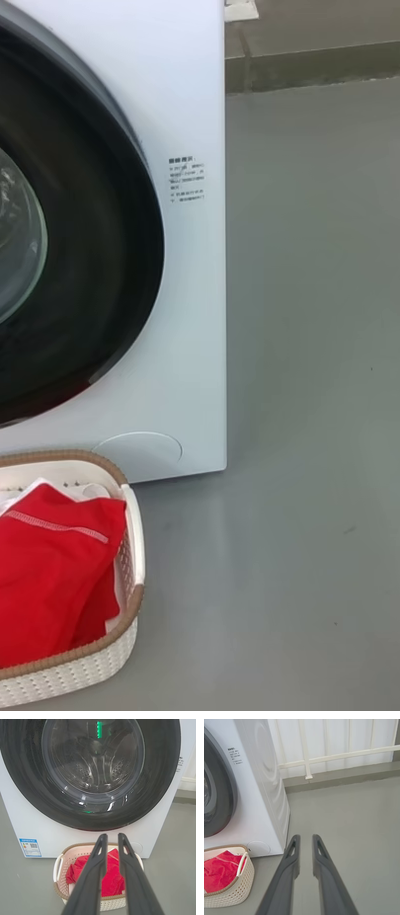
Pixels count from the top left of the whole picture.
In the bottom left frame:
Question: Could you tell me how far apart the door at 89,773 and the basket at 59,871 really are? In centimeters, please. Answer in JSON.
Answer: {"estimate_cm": 33.1}

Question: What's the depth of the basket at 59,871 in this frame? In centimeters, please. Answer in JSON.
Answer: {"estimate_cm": 44.7}

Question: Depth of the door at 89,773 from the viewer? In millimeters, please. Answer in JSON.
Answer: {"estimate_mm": 431}

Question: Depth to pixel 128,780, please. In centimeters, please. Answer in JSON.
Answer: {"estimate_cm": 42.2}

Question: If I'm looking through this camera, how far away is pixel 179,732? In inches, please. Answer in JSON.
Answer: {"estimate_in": 11.7}

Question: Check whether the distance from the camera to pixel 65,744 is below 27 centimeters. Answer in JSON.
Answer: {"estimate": false}

